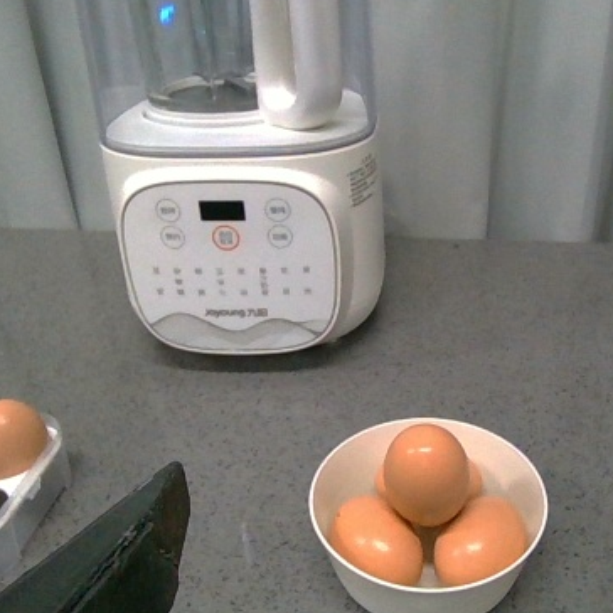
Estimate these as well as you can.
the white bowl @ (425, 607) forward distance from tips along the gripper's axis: 12 cm.
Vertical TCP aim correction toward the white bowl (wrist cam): Down.
